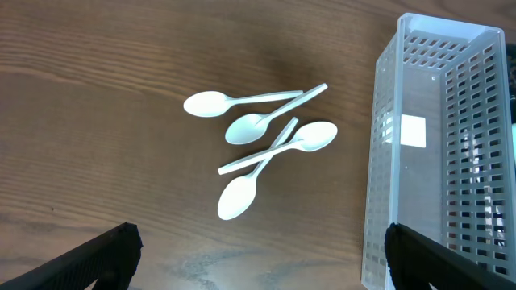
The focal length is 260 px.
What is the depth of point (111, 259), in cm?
7.9
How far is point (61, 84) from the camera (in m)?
0.37
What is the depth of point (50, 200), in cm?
33.3
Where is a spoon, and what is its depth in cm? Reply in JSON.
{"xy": [247, 128], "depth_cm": 35.5}
